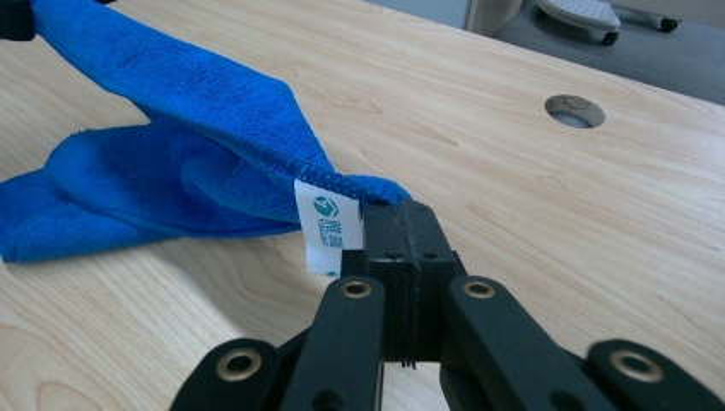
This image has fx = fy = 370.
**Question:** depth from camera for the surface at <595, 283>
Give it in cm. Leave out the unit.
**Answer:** 21.4

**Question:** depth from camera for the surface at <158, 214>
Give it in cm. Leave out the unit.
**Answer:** 22.9

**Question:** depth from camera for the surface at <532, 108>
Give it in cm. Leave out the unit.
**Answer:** 32.5

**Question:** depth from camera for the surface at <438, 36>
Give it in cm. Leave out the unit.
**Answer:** 41.3

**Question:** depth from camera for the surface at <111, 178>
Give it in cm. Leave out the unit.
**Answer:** 23.7

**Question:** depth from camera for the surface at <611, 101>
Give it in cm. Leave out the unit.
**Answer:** 33.1

